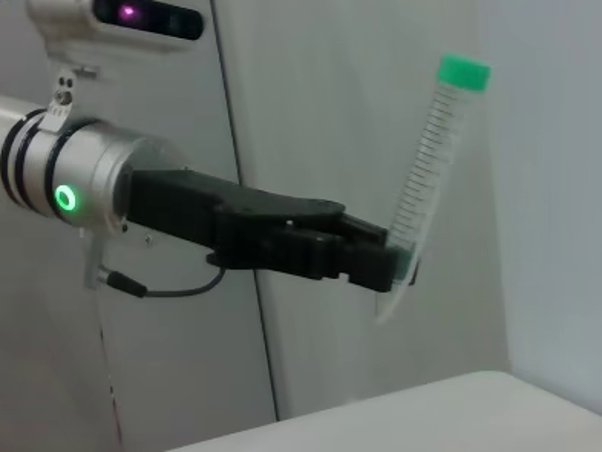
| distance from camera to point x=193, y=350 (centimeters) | 238.2 |
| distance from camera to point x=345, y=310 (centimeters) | 180.0 |
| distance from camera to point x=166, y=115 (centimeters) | 234.7 |
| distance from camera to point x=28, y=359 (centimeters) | 233.7 |
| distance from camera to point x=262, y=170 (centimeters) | 218.3 |
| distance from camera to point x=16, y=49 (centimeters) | 225.8 |
